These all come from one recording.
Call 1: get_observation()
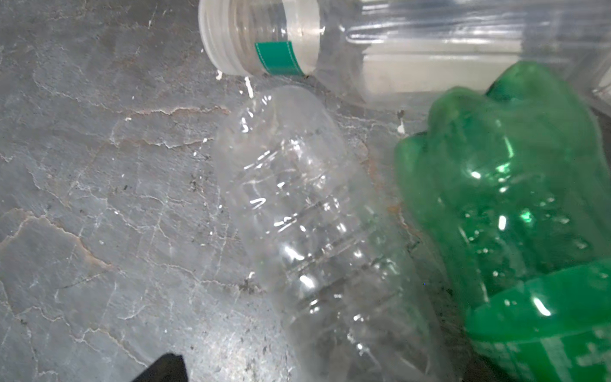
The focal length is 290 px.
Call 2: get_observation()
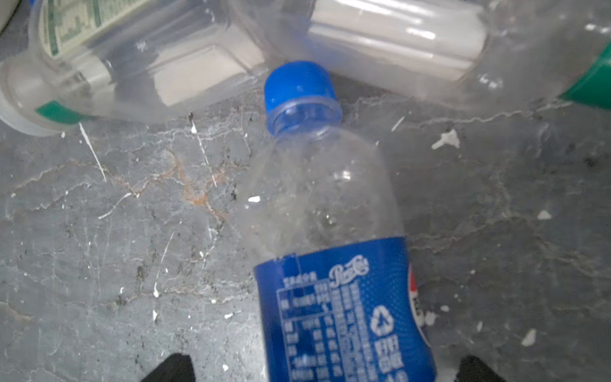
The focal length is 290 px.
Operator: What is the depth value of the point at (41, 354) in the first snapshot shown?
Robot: 18.0 cm
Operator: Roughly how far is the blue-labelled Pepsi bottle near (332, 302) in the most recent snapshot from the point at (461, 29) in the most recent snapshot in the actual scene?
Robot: 7.6 cm
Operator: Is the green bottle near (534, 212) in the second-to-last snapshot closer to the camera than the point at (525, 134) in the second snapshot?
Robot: yes
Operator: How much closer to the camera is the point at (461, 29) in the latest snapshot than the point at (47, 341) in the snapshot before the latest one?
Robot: 10.7 cm
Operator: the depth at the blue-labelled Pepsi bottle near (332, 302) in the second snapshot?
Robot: 7.8 cm
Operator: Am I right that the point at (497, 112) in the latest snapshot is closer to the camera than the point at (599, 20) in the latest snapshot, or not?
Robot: no
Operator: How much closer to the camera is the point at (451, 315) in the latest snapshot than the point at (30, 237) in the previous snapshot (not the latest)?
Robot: 8.7 cm
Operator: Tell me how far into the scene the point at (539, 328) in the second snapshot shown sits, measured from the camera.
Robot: 10.5 cm
